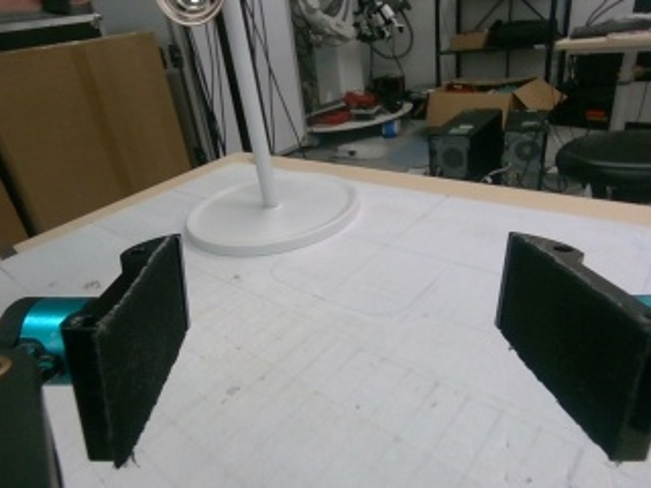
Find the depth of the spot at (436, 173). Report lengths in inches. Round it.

73 in.

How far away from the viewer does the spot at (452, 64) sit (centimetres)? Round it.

Looks like 347 cm.

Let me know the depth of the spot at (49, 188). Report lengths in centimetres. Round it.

It's 159 cm away.

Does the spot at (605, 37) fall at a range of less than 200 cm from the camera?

yes

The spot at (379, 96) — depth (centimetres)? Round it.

Maybe 333 cm.

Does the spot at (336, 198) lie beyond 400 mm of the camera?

yes

